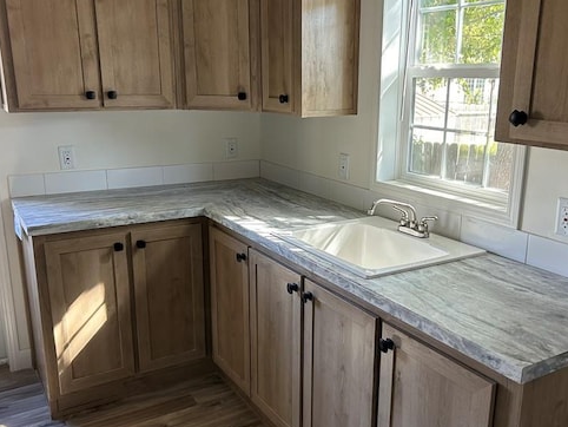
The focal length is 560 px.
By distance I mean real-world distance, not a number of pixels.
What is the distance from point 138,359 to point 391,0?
6.47 feet

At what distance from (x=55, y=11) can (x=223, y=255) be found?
125cm

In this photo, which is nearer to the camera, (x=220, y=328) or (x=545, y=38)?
(x=545, y=38)

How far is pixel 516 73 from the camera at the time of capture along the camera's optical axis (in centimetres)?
140

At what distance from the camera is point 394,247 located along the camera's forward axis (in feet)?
7.12

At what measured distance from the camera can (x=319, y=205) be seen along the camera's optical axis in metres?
2.64

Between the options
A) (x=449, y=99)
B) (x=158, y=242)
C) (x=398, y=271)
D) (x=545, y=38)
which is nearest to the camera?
(x=545, y=38)

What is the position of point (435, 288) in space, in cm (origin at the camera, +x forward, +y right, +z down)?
(161, 44, 22)

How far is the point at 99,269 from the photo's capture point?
8.19 ft

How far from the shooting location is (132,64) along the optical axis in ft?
8.59

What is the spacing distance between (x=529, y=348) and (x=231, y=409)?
5.63ft

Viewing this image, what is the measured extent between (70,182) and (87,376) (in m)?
0.98

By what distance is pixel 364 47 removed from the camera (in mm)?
2427

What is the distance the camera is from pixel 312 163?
2.89 m

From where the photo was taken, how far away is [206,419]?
2552 millimetres

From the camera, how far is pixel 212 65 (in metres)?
2.71

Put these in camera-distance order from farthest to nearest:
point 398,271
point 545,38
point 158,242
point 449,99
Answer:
point 158,242, point 449,99, point 398,271, point 545,38

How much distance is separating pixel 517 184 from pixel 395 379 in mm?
764

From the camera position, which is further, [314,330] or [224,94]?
[224,94]

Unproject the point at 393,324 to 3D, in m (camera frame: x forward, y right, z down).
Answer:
(1.55, 0.31, 0.31)

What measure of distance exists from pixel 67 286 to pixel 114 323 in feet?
0.95

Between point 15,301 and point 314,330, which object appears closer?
point 314,330

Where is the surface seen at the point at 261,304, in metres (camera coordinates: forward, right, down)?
(2.28, -0.09, 0.37)
